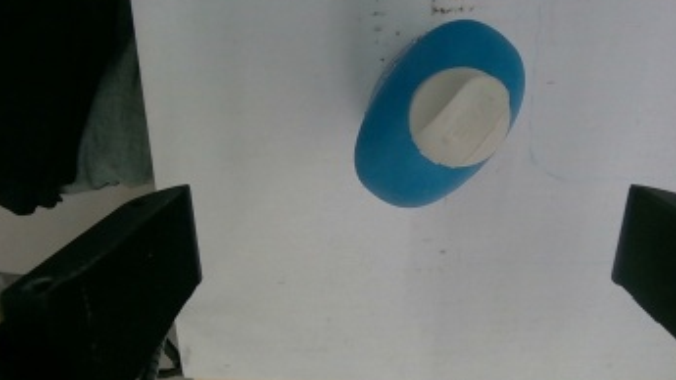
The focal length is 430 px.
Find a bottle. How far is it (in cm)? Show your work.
Pixel: (398, 161)
Endpoints: (372, 193), (503, 36)
Apparent size = sqrt((503 - 372)^2 + (193 - 36)^2) = 204 px
Actual size ≈ 8.2 cm
Depth = focal length * actual size / apparent size = 430 * 8.2 / 204 = 17.3 cm
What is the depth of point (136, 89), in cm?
41.8
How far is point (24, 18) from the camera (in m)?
0.344
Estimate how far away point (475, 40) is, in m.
0.159
